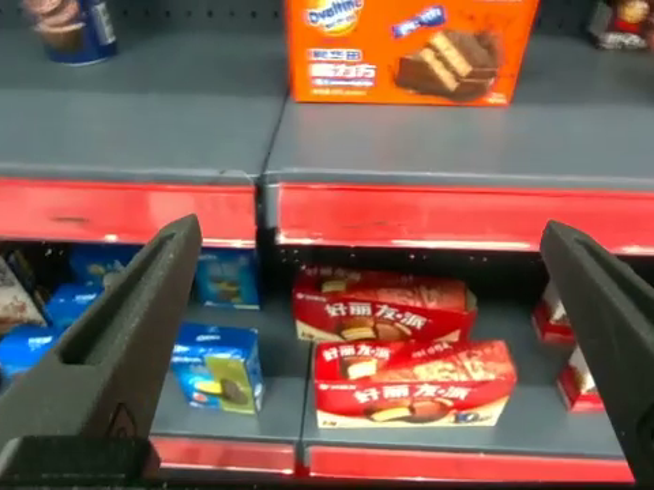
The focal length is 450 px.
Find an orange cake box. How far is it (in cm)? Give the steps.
Pixel: (406, 52)
Opposite edges: (289, 53), (523, 53)
Size in the image = 523 − 289 = 234 px
True size ≈ 18.0 cm
Depth = focal length × true size / size in the image = 450 × 18.0 / 234 = 34.6 cm
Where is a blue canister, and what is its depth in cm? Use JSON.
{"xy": [70, 21], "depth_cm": 40.5}
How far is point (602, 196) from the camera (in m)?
0.300
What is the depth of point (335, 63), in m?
0.351
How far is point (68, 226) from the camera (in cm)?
30.3
